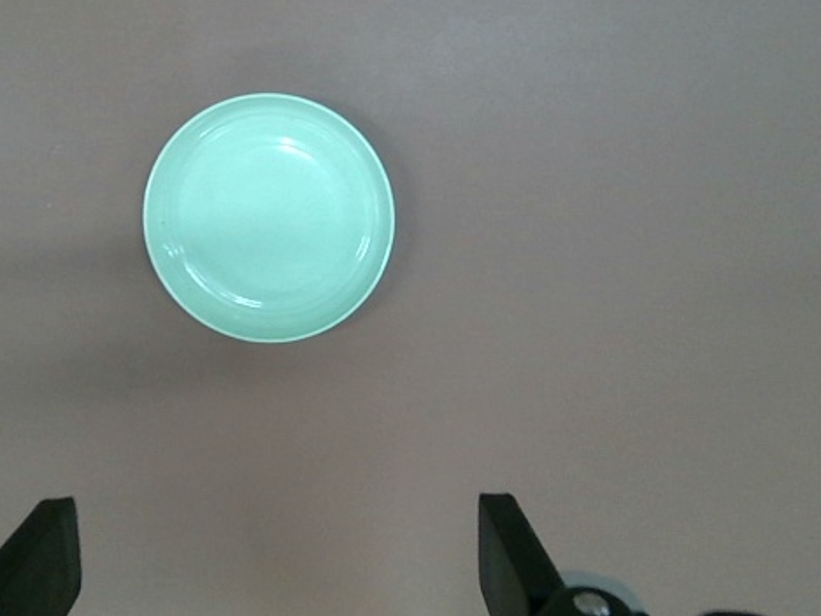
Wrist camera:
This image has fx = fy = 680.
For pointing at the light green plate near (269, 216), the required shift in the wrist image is up.
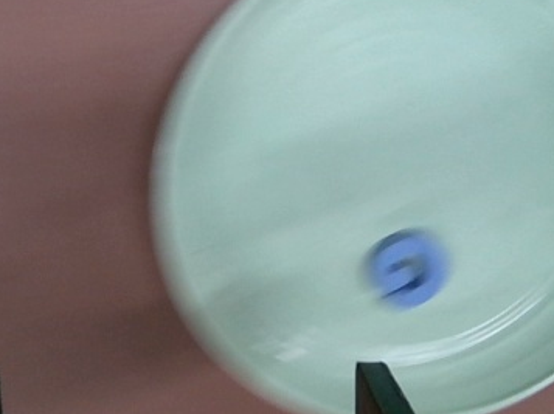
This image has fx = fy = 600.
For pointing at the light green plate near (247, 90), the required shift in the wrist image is up.
